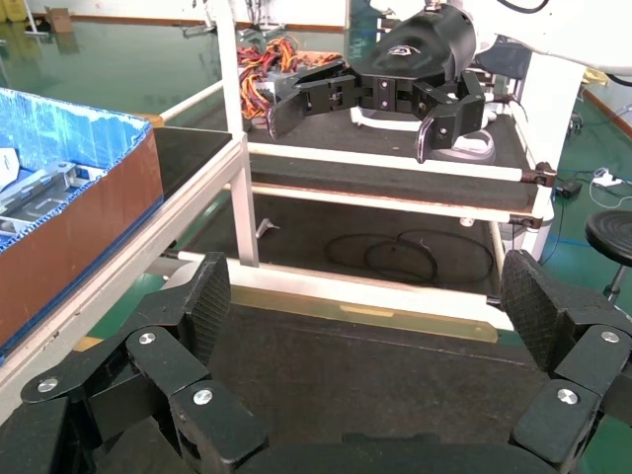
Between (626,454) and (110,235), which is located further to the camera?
(626,454)

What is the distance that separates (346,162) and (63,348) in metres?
0.838

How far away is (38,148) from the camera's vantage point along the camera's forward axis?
50.8 centimetres

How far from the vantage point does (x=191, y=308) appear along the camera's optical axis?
12.4 centimetres

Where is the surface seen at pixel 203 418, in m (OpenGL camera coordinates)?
(-0.021, -0.034, -0.081)

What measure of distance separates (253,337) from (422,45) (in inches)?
17.03

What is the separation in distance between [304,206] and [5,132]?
127.1 cm

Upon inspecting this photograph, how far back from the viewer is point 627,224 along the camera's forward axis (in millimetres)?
1420

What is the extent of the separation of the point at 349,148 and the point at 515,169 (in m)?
0.453

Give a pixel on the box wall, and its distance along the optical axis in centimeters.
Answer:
(39, 258), 31.3 centimeters

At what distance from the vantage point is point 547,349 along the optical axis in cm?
12.1

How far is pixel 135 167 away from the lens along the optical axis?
411 millimetres

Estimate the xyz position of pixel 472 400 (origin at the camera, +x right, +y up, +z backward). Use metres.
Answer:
(0.196, -0.205, -0.524)

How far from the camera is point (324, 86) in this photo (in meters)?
0.328

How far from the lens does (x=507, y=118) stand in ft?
4.563

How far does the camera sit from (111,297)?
0.444 metres

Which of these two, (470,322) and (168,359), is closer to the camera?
(168,359)
